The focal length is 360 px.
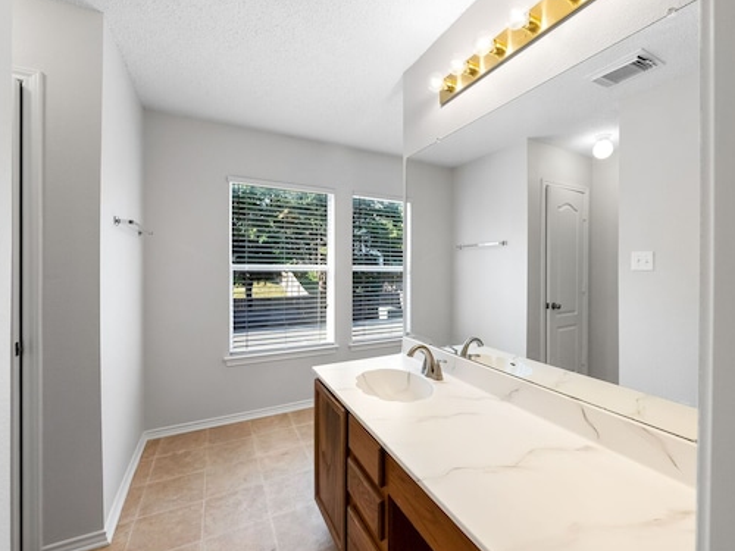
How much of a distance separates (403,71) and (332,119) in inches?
31.6

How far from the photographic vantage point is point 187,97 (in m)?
2.59

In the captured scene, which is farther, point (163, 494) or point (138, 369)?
point (138, 369)

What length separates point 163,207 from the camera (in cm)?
282

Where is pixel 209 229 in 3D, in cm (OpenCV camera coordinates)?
(-124, -36, 294)

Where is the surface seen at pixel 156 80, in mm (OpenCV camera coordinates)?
(-1325, -1238, 2387)

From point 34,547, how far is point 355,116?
3003 millimetres

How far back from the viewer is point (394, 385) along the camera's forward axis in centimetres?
177

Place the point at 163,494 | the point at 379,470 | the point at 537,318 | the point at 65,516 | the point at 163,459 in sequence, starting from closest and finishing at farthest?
the point at 379,470, the point at 537,318, the point at 65,516, the point at 163,494, the point at 163,459

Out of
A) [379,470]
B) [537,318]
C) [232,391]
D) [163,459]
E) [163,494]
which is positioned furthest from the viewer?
[232,391]

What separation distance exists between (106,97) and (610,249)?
2.31 metres

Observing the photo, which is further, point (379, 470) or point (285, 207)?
point (285, 207)

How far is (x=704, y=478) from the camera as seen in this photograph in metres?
0.28

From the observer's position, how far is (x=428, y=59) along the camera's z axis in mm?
1981

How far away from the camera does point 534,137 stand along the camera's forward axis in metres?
1.34

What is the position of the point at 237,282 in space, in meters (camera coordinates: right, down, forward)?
(-1.08, 0.07, 3.08)

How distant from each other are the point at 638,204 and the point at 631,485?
75 centimetres

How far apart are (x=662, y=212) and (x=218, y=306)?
9.55 feet

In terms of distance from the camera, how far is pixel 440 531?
818 mm

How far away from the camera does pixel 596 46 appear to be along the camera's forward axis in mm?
1085

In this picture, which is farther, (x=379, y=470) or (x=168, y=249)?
(x=168, y=249)

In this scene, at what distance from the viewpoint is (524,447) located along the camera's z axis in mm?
992

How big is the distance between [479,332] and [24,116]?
7.21 feet
